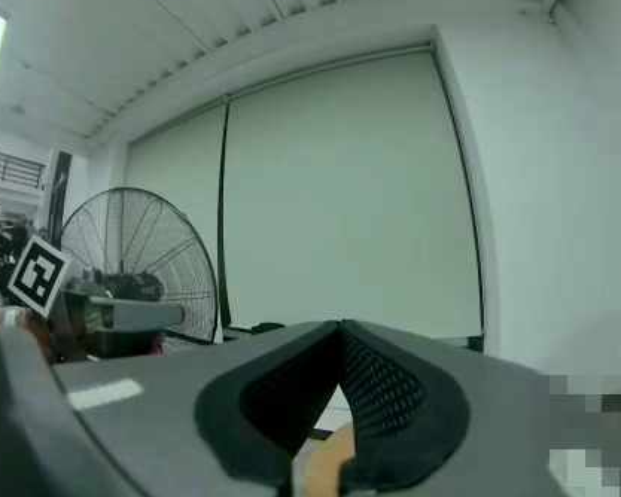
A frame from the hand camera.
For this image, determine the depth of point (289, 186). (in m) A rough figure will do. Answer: 1.49 m
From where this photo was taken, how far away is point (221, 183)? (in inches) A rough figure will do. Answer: 68 in
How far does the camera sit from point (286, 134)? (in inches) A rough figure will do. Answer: 59 in
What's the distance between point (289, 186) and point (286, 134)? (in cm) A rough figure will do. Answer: 41 cm
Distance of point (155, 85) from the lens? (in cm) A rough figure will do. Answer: 179 cm
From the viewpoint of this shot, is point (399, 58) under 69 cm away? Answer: nope
